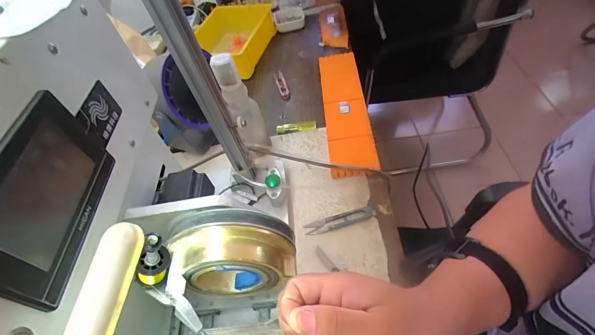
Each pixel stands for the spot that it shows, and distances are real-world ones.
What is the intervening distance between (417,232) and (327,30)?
527 millimetres

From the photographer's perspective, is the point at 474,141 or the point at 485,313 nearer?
the point at 485,313

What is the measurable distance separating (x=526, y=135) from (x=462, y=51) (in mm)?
998

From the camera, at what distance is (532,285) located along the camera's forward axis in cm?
29.2

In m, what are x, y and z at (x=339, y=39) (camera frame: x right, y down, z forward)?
(0.103, -0.312, 0.750)

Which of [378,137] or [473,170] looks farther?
[378,137]

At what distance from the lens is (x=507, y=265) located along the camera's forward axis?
0.954 ft

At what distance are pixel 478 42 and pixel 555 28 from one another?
81.9 cm

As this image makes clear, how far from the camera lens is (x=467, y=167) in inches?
47.54

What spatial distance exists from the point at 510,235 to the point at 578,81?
1.617 metres

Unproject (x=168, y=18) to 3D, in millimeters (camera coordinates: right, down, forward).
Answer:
(-126, -145, 300)

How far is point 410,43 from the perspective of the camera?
2.848ft

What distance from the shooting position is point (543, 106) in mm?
1447

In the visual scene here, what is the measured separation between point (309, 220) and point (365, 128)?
0.200m

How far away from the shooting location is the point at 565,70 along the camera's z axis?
1.415 m

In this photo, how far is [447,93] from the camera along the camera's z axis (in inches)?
39.41

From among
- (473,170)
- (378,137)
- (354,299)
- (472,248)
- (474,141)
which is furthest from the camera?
(378,137)

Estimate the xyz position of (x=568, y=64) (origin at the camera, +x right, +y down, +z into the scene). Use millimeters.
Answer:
(1241, -470, 1408)

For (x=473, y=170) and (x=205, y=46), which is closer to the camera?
(x=205, y=46)

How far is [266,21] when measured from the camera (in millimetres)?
777

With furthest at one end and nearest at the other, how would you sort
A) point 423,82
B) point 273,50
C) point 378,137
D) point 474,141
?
point 378,137 → point 474,141 → point 423,82 → point 273,50

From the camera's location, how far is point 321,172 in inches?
20.77

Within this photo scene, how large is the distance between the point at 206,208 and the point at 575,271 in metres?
0.351
